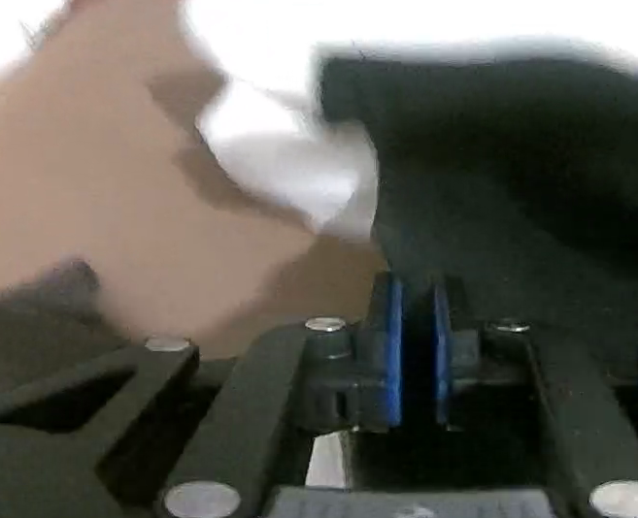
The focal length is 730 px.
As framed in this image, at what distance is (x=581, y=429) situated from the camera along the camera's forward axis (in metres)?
0.08

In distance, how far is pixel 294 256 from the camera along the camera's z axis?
293 mm

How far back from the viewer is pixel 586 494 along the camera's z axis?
66 millimetres

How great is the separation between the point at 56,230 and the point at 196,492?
0.29 meters

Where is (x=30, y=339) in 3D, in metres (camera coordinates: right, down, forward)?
(-0.114, 0.034, 0.272)

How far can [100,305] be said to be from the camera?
29.8 cm

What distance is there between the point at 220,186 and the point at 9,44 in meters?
0.25

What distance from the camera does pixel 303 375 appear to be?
99 mm

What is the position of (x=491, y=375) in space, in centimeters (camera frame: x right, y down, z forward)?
(2.4, 1.7, 10.1)

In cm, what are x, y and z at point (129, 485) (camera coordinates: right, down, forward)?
(-2.2, 2.6, 7.7)

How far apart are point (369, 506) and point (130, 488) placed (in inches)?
1.08

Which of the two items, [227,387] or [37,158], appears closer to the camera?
[227,387]

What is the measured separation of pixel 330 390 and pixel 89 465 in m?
0.04

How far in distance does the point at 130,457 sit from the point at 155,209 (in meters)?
0.26

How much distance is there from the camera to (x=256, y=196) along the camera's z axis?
0.32 meters

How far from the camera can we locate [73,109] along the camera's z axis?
403 mm

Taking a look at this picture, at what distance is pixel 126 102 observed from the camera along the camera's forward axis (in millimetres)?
393

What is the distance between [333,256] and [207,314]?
0.180 ft

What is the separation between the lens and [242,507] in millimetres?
68
